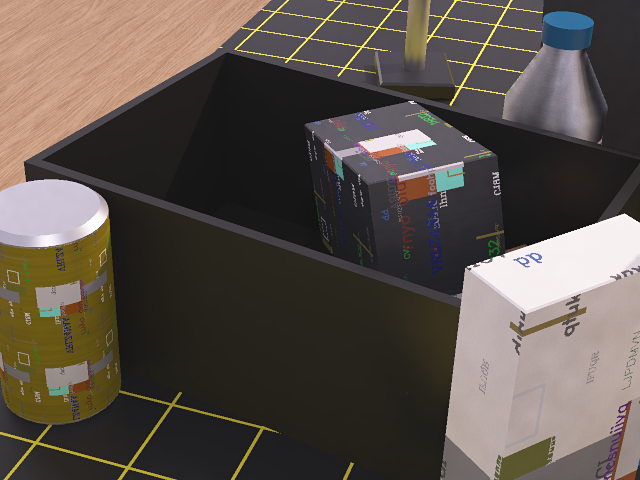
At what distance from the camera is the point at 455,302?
0.536m

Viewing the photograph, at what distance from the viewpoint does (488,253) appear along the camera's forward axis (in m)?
0.609

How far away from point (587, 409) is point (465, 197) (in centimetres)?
14.4

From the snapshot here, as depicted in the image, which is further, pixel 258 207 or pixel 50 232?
pixel 258 207

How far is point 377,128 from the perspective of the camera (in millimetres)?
662

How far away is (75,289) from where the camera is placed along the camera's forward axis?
589mm

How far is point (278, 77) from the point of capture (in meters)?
0.769

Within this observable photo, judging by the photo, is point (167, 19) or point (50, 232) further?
point (167, 19)

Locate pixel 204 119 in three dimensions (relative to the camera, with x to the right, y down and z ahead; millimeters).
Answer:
(-78, -82, 781)

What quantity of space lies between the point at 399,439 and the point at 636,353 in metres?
0.146

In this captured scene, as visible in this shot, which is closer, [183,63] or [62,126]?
[62,126]

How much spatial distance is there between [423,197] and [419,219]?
0.012 meters

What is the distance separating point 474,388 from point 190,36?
298.4 centimetres

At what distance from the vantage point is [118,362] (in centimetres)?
64.7

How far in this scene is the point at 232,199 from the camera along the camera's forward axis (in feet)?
2.754

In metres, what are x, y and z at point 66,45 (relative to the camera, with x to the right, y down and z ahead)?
(-0.720, -0.552, 3.271)

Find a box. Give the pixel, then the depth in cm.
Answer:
(406, 195), 58.5 cm

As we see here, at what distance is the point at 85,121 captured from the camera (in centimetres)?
286.3
